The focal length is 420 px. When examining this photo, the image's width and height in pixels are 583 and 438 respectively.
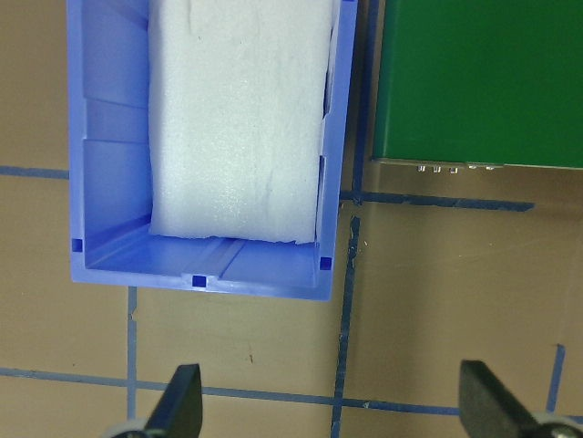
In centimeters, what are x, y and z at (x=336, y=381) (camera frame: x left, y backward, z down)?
(-4.8, -48.0, 18.3)

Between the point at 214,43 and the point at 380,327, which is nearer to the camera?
the point at 214,43

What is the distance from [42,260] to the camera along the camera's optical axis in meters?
0.471

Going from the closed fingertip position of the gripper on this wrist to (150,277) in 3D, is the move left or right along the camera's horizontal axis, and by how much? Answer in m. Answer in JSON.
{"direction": "left", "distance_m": 0.122}

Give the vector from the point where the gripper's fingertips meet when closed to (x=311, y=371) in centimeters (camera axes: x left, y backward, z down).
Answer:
(-0.8, -31.9, 11.4)

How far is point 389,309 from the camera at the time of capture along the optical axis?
0.464m

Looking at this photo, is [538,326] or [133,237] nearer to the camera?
[133,237]

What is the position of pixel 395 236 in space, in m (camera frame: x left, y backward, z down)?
(-0.108, -0.450, 0.017)

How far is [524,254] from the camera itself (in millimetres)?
448

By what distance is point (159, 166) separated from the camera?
1.361 ft

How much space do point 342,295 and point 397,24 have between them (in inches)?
10.67

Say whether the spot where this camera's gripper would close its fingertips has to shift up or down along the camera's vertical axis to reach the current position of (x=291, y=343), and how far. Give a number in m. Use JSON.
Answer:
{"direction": "down", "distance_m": 0.080}

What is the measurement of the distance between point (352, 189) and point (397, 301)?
0.133 m

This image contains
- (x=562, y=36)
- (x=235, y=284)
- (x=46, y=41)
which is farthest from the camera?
(x=46, y=41)

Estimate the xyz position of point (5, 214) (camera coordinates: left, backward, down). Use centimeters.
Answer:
(31.9, -46.4, -0.6)

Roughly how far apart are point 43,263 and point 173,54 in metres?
0.274

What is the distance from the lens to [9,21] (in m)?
0.430

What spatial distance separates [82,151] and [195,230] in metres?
0.141

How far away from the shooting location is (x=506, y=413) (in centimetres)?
11.1

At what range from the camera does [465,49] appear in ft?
1.149

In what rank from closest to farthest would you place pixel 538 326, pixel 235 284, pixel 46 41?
1. pixel 235 284
2. pixel 46 41
3. pixel 538 326

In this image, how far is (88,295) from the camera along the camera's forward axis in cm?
47.5

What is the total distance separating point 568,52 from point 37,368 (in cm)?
63.0

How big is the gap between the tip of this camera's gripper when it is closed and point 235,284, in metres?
0.170

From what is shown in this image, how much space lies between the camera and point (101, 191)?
34.0 centimetres

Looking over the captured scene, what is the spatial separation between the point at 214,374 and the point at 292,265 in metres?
0.202

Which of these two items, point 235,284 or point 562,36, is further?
point 562,36
